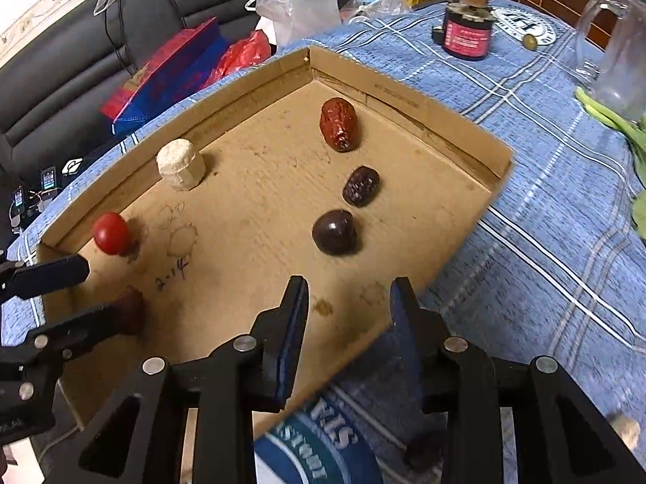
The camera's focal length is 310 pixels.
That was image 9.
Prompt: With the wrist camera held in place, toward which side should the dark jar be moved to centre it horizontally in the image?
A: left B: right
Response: A

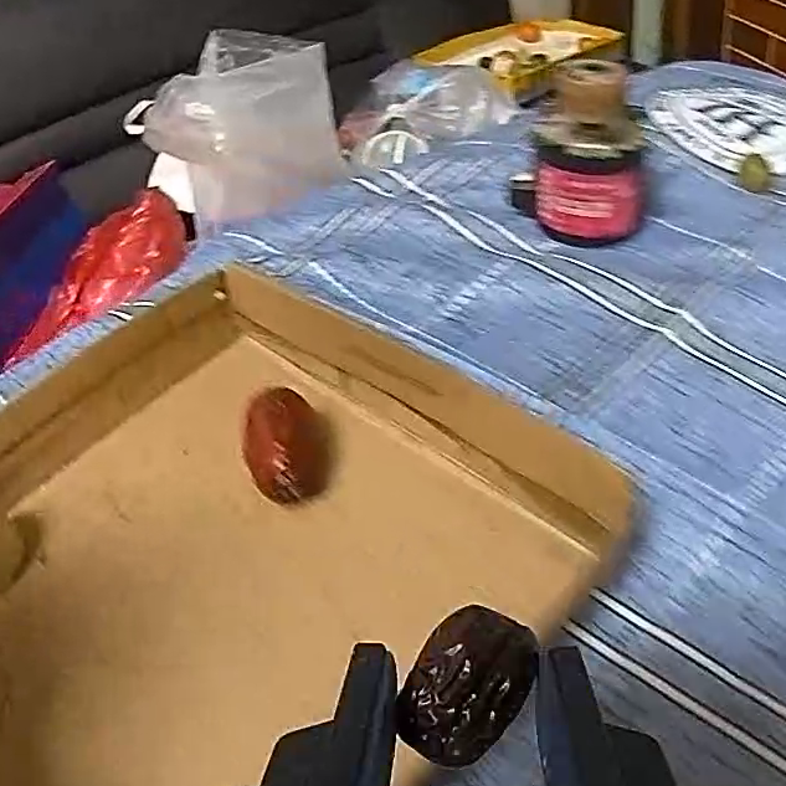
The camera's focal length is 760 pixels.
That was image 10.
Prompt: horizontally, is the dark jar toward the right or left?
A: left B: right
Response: B

